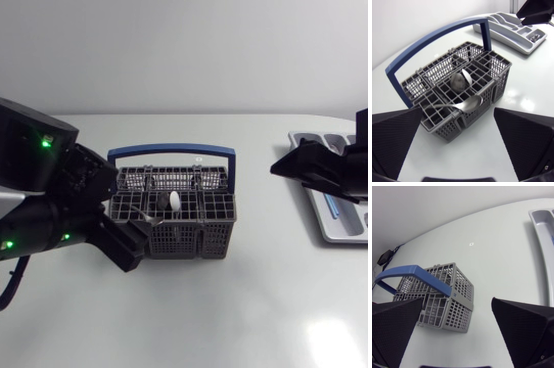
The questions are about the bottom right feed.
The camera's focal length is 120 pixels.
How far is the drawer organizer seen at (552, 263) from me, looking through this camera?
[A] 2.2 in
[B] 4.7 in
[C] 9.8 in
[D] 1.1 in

[C]

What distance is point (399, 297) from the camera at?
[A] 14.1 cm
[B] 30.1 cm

[B]

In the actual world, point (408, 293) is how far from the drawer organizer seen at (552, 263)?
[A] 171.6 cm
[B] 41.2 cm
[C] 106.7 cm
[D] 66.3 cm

[B]

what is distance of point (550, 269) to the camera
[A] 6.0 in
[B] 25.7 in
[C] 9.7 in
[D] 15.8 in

[C]

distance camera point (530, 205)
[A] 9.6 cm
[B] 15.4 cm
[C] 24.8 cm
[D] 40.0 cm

[D]

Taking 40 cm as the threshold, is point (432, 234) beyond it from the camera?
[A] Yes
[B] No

[A]

